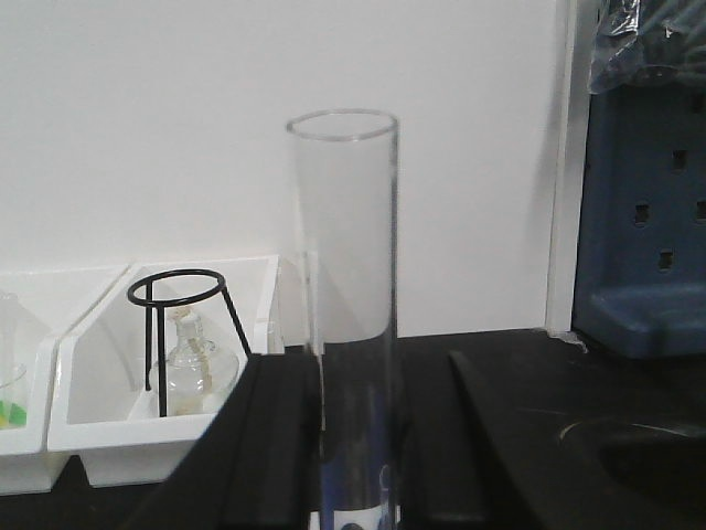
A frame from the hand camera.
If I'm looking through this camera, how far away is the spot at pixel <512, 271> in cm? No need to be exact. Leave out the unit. 63
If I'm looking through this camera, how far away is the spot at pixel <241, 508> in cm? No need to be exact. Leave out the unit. 7
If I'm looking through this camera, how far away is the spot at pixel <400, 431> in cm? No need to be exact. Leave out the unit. 9
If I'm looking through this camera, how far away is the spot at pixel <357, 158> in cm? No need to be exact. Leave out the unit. 10
